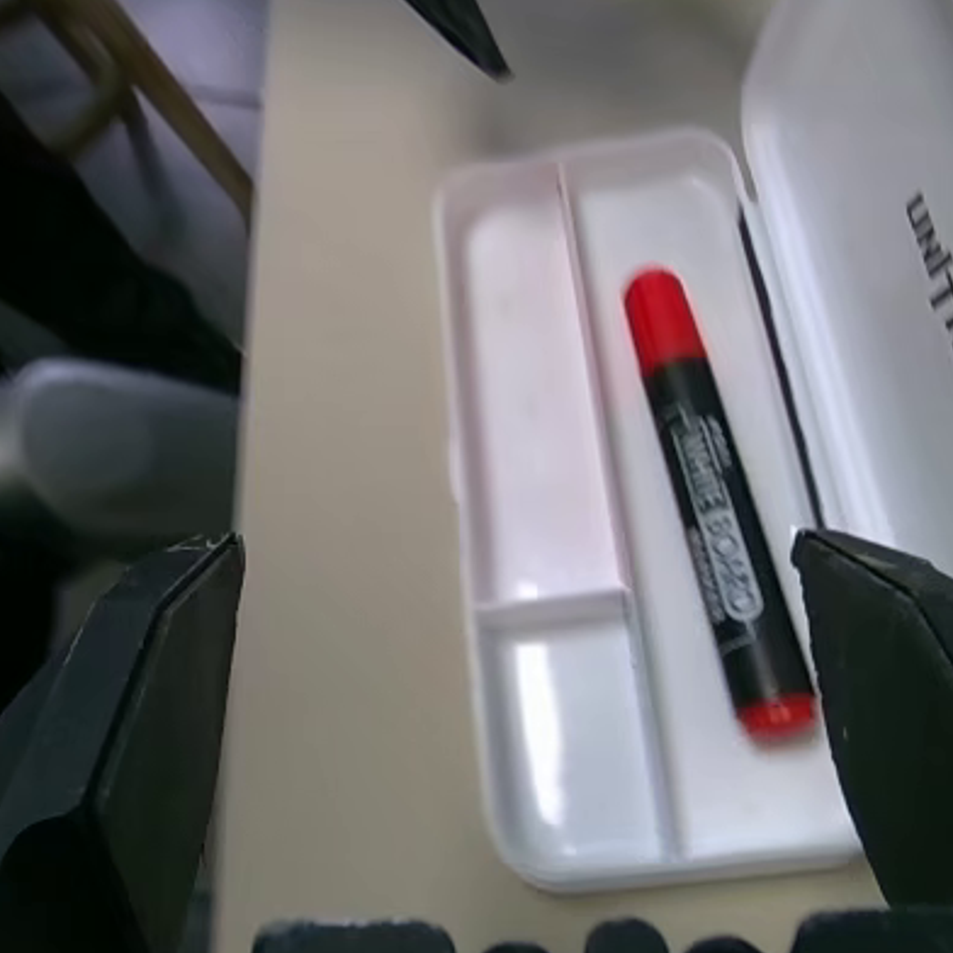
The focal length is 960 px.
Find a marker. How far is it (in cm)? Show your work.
Pixel: (769, 689)
Opposite edges: (681, 514), (749, 494)
Apparent span = √((749 − 681)² + (514 − 494)²) = 71 px
True span ≈ 1.6 cm
Depth = focal length × true span ÷ apparent span = 960 × 1.6 ÷ 71 = 21.6 cm
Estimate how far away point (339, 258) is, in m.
0.299
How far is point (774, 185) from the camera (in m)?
0.258
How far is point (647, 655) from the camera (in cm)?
22.5
